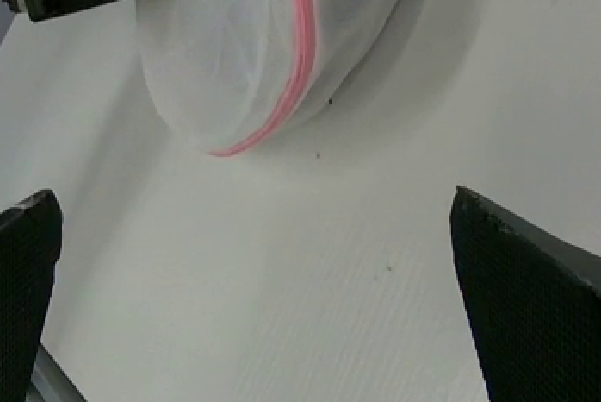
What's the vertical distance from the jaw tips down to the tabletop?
6.9 inches
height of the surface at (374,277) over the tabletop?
0.0 inches
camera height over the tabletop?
10.9 inches
